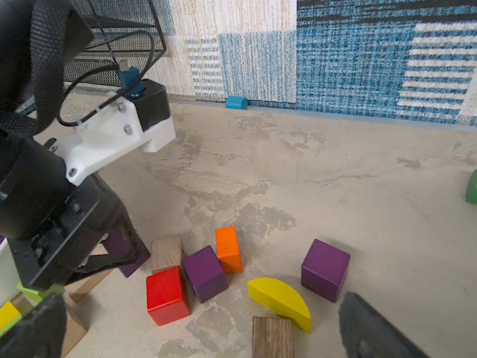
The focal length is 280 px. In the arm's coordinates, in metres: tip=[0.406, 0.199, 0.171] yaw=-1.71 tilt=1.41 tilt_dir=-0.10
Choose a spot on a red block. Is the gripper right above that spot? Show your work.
Red block: pixel (168, 298)
Where the gripper would land: below the image
Error right in the image ~ -0.058 m
Error up in the image ~ 0.075 m
Image right, in the arm's axes = (cos(yaw), sin(yaw)) = (cos(-1.71), sin(-1.71)) = (-0.139, -0.990)
Image up, in the arm's axes = (-sin(yaw), cos(yaw)) = (0.990, -0.139)
Move = error right * image right + error up * image up = -0.058 * (-0.139, -0.990) + 0.075 * (0.990, -0.139) = (0.082, 0.047) m
New position = tip + move = (0.406, 0.199) + (0.082, 0.047) = (0.488, 0.246) m
Distance to move = sqrt(0.082**2 + 0.047**2) = 0.095 m
Lined up (within 0.02 m)? 0.095 >= 0.02, so no
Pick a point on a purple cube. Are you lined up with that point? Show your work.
Purple cube: pixel (325, 266)
Where the gripper would land: below the image
Error right in the image ~ 0.073 m
Error up in the image ~ 0.086 m
Image right, in the arm's axes = (cos(yaw), sin(yaw)) = (cos(-1.71), sin(-1.71)) = (-0.139, -0.990)
Image up, in the arm's axes = (-sin(yaw), cos(yaw)) = (0.990, -0.139)
Move = error right * image right + error up * image up = 0.073 * (-0.139, -0.990) + 0.086 * (0.990, -0.139) = (0.075, -0.084) m
New position = tip + move = (0.406, 0.199) + (0.075, -0.084) = (0.481, 0.115) m
Distance to move = sqrt(0.075**2 + (-0.084)**2) = 0.113 m
Lined up (within 0.02 m)? 0.113 >= 0.02, so no
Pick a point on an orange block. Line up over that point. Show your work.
Orange block: pixel (228, 255)
Where the gripper would land: below the image
Error right in the image ~ -0.005 m
Error up in the image ~ 0.105 m
Image right, in the arm's axes = (cos(yaw), sin(yaw)) = (cos(-1.71), sin(-1.71)) = (-0.139, -0.990)
Image up, in the arm's axes = (-sin(yaw), cos(yaw)) = (0.990, -0.139)
Move = error right * image right + error up * image up = -0.005 * (-0.139, -0.990) + 0.105 * (0.990, -0.139) = (0.105, -0.010) m
New position = tip + move = (0.406, 0.199) + (0.105, -0.010) = (0.511, 0.189) m
Distance to move = sqrt(0.105**2 + (-0.010)**2) = 0.105 m
Lined up already (within 0.02 m)? 0.105 >= 0.02, so no
